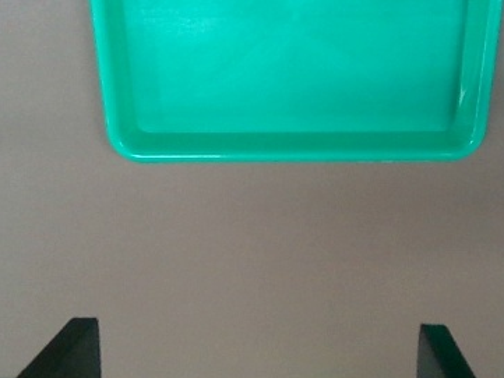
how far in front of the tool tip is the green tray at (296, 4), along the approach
I'd say 0.315 metres.
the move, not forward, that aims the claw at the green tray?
That's 0.012 metres to the right and 0.161 metres up.
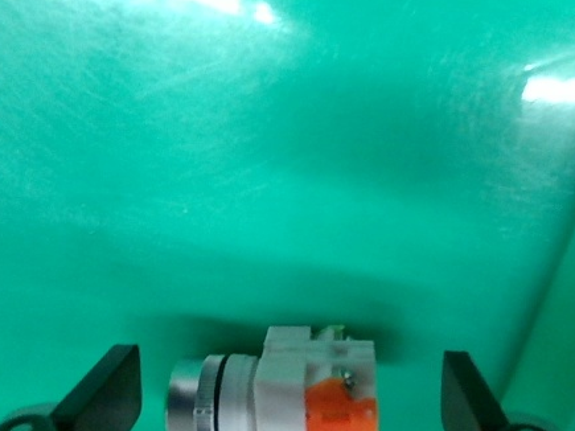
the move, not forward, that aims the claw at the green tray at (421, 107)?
That's 0.039 metres to the right and 0.086 metres up.
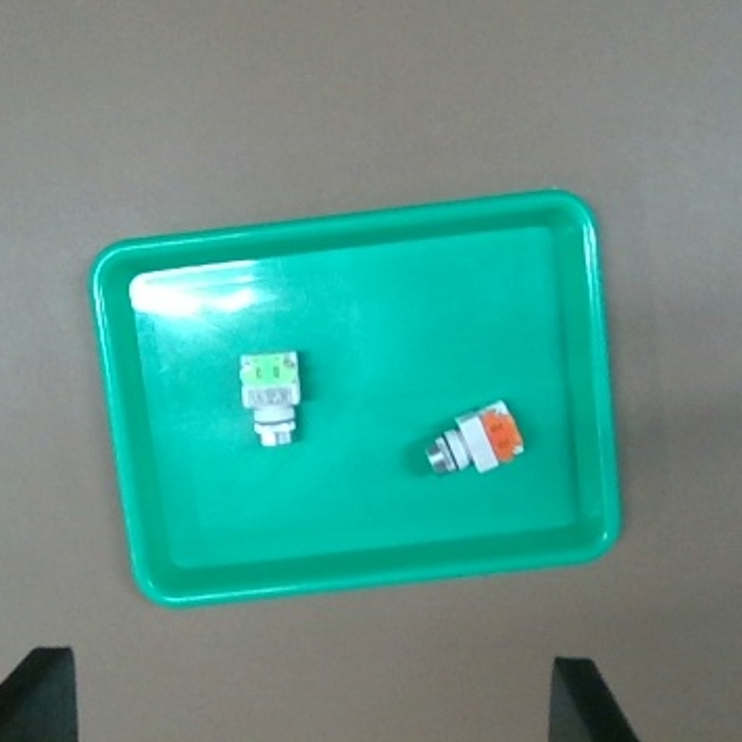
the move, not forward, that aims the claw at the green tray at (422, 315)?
That's 0.049 metres to the right and 0.084 metres up.
